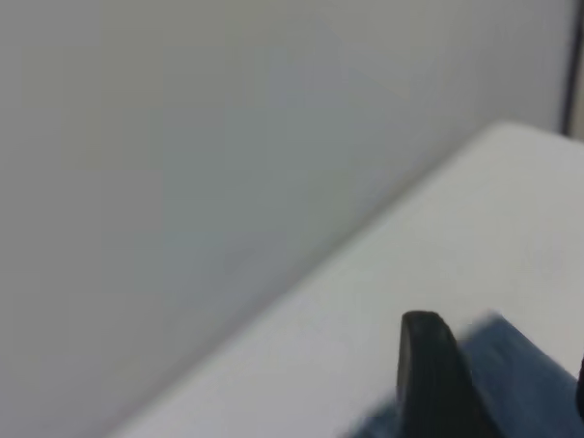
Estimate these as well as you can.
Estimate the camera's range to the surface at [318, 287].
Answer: 83.1 centimeters
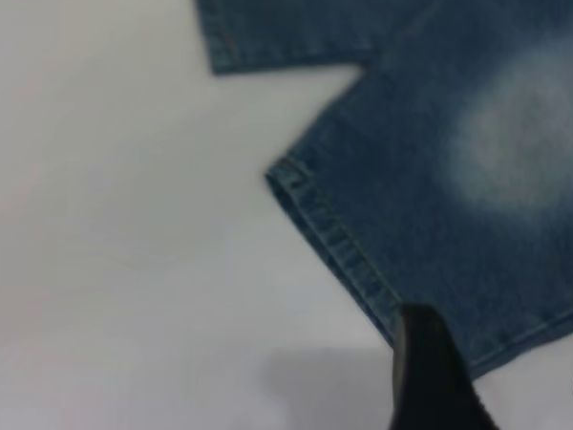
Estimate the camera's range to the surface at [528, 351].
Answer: 35.6 centimeters
